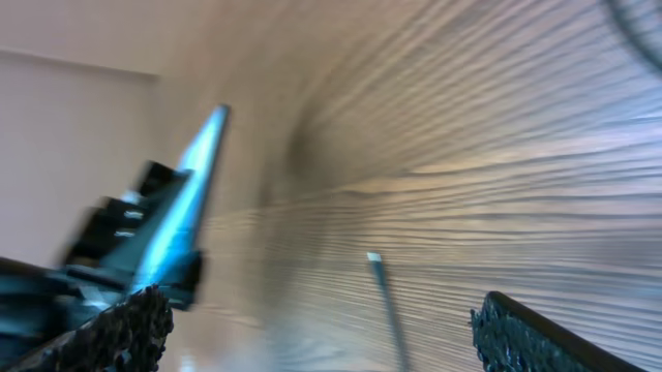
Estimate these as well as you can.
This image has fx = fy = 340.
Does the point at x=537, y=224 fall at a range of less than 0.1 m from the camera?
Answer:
no
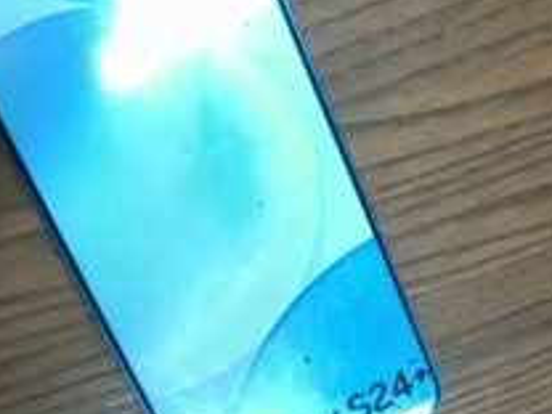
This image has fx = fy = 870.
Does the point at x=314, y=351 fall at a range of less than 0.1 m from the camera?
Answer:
no
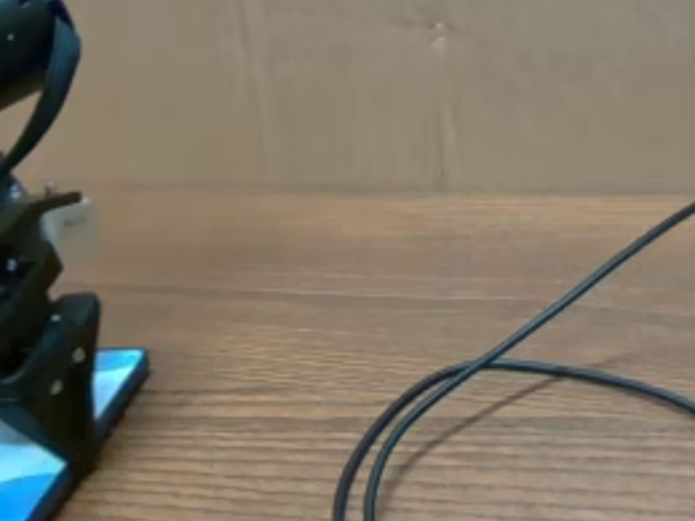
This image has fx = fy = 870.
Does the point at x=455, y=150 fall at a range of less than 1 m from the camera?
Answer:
yes
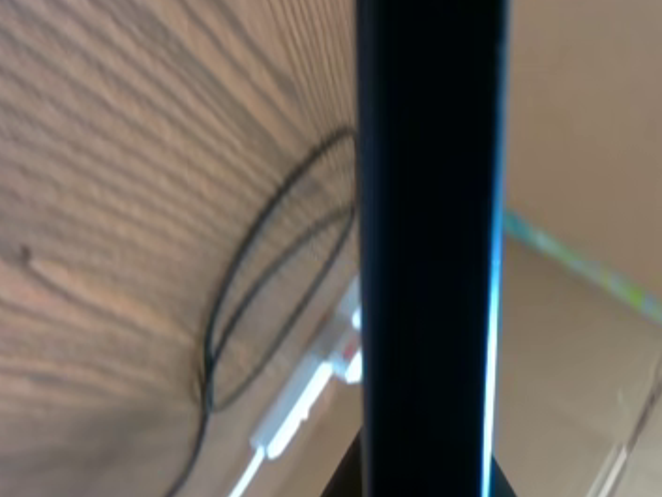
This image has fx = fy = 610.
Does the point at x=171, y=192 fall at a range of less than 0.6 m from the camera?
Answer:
yes
